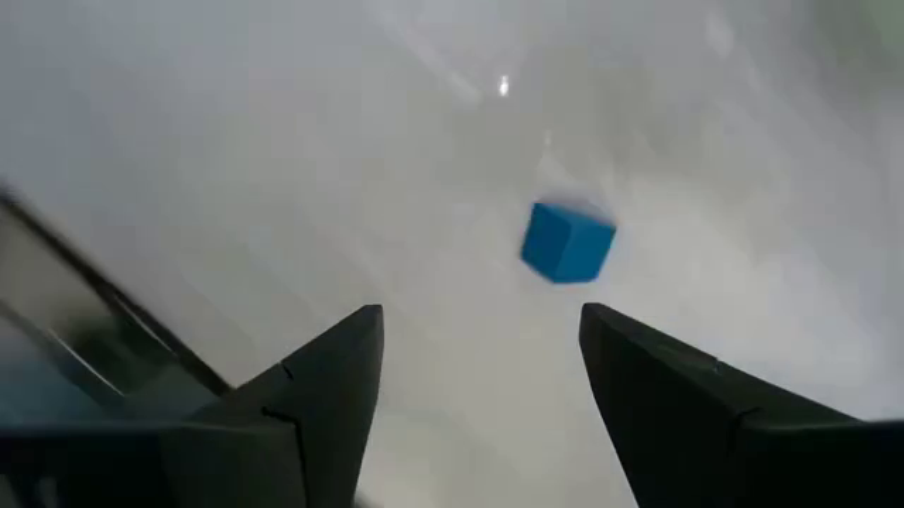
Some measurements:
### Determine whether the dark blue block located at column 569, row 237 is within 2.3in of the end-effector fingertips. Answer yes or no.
No

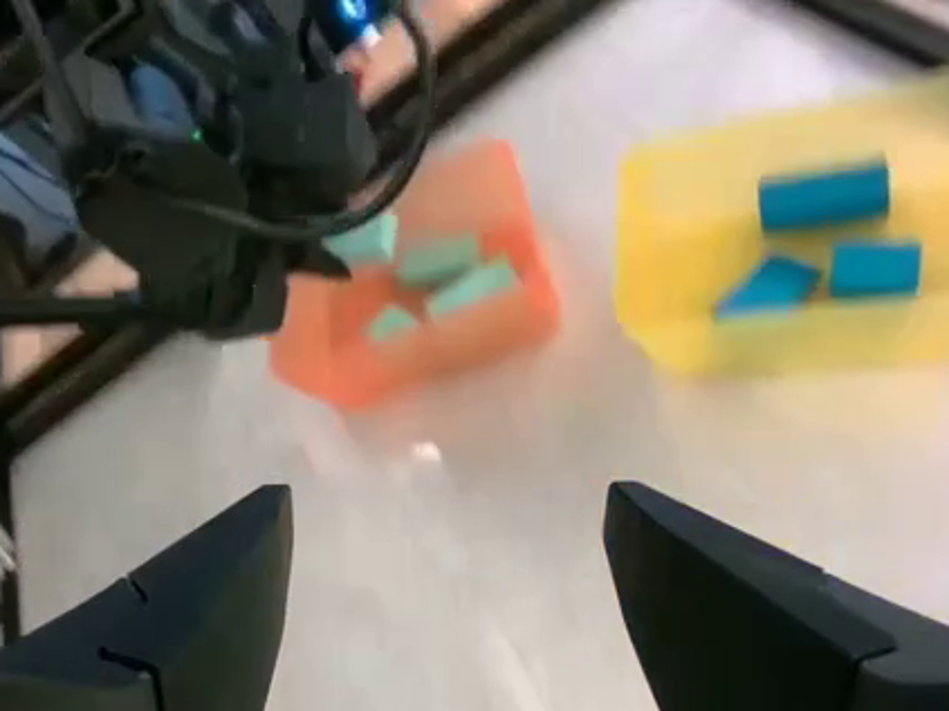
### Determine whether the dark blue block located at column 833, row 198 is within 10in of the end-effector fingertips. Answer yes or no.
No

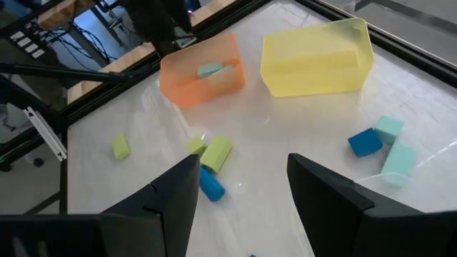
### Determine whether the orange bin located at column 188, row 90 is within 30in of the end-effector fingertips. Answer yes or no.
Yes

